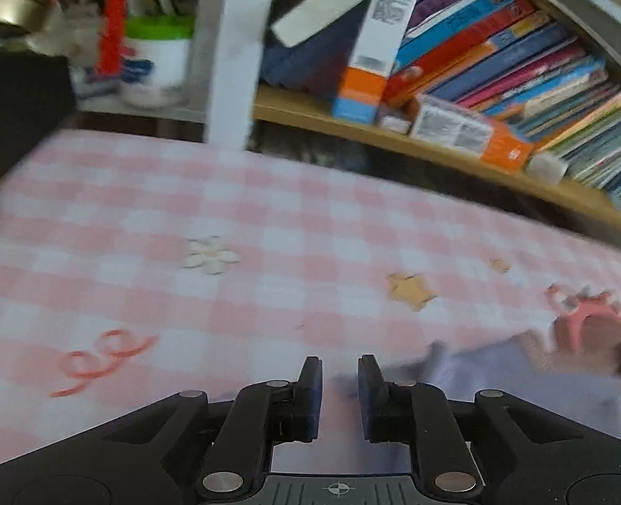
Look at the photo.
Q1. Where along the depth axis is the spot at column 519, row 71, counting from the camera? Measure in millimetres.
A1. Roughly 389 mm from the viewpoint.

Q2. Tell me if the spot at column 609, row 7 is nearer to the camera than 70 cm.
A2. yes

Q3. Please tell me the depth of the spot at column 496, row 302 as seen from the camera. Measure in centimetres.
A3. Somewhere near 28.5 cm.

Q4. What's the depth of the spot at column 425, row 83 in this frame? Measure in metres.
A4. Looks like 0.399 m.

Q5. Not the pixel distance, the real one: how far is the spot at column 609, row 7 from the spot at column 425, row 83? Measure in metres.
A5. Approximately 0.307 m.

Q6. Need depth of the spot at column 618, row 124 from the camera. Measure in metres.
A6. It's 0.414 m away.

